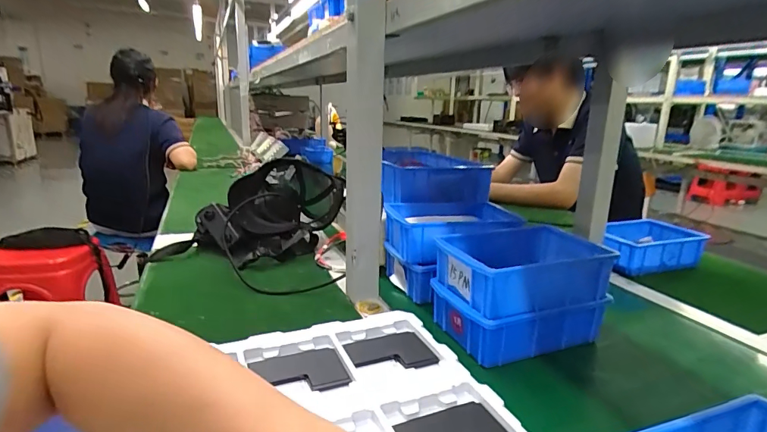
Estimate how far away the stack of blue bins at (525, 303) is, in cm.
57.1
